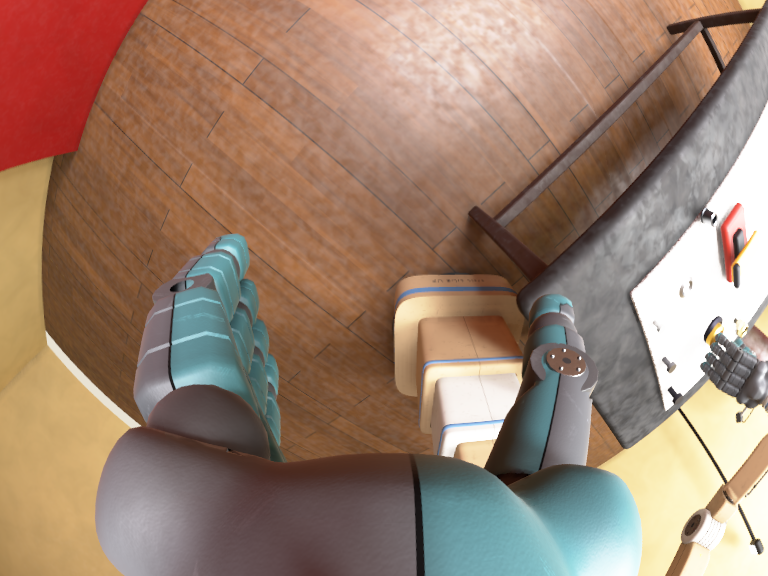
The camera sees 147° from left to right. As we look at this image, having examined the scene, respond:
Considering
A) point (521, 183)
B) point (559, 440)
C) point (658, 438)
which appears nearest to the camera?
point (559, 440)

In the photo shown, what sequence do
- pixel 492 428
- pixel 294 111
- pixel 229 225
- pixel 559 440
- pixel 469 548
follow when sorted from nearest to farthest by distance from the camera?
pixel 469 548 → pixel 559 440 → pixel 492 428 → pixel 294 111 → pixel 229 225

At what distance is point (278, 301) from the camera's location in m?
1.290

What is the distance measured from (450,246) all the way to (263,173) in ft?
2.578

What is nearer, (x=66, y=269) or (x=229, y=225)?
(x=229, y=225)

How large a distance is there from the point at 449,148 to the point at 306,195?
55.8cm

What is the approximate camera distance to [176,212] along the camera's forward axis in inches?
43.43

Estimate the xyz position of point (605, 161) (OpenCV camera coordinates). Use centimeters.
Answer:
(92.9, -53.1, 93.8)

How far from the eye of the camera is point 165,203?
1082 millimetres

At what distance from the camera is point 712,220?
0.305m

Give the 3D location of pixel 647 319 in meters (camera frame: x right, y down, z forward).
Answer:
(0.523, 0.062, 0.431)

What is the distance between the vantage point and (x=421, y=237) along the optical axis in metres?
1.138

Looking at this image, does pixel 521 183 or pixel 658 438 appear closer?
pixel 521 183

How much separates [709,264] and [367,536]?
785mm

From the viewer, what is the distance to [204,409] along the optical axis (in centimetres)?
4.3

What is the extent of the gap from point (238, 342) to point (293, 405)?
1702mm

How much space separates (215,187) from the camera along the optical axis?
105.7 centimetres

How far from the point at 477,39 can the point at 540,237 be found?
2.694ft

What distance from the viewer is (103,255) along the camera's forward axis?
120.6 cm

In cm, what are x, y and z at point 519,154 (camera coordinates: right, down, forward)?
(50.8, -50.1, 96.9)

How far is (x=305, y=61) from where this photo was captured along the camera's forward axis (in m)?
0.839

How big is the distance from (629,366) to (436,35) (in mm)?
1166

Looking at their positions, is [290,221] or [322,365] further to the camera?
[322,365]
